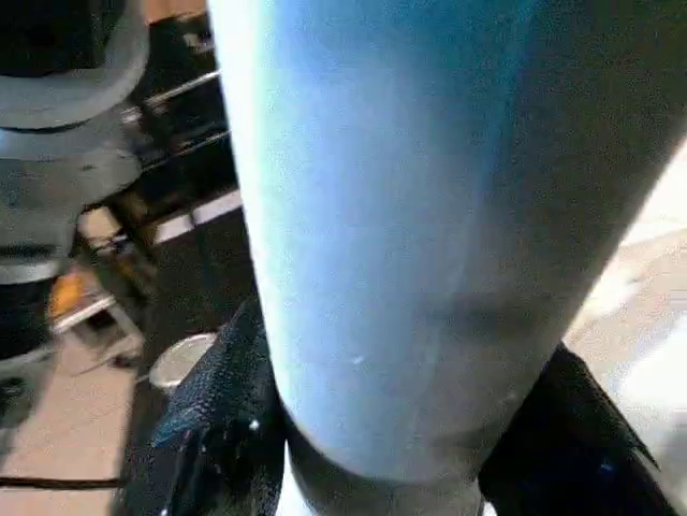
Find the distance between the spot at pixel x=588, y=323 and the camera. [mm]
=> 303 millimeters
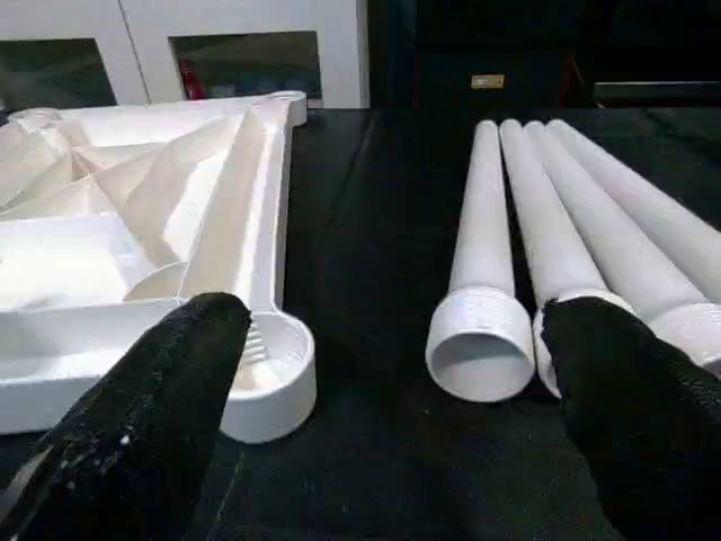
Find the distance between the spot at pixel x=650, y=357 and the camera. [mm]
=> 68 millimeters
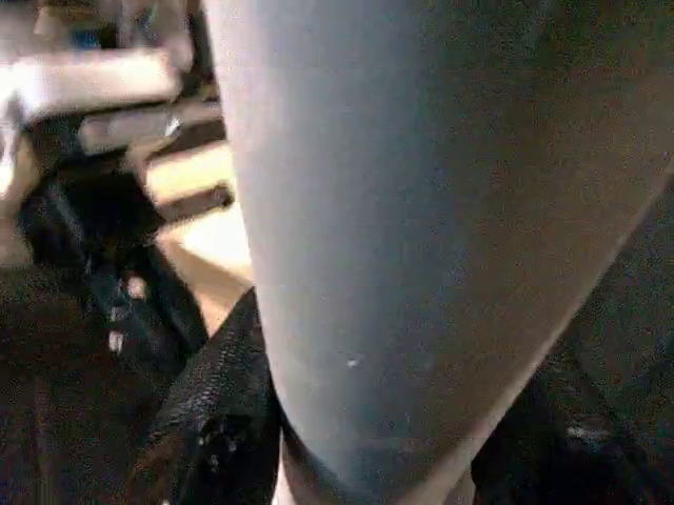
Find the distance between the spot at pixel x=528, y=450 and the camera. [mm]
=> 74 millimeters
